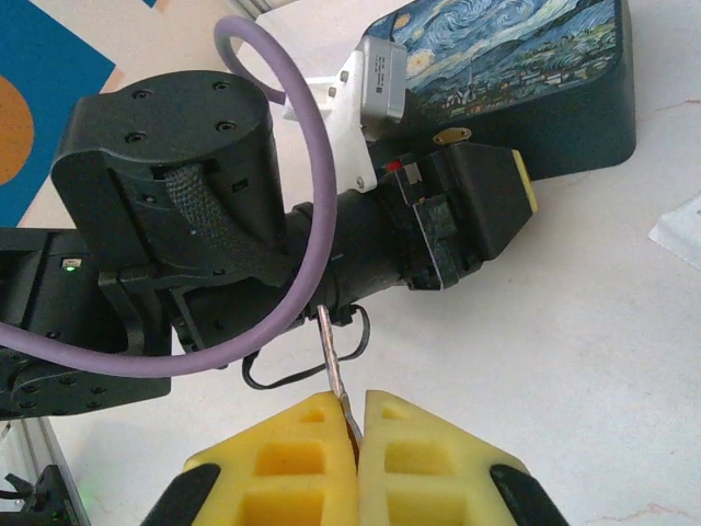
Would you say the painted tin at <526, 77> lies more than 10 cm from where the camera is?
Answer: yes
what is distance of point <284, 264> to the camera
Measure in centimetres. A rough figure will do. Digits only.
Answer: 16
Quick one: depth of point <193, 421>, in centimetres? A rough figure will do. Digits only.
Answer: 39
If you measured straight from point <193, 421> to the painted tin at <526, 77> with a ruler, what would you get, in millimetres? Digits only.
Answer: 373
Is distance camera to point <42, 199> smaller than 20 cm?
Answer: no
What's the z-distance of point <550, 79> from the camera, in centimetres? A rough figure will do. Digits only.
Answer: 21
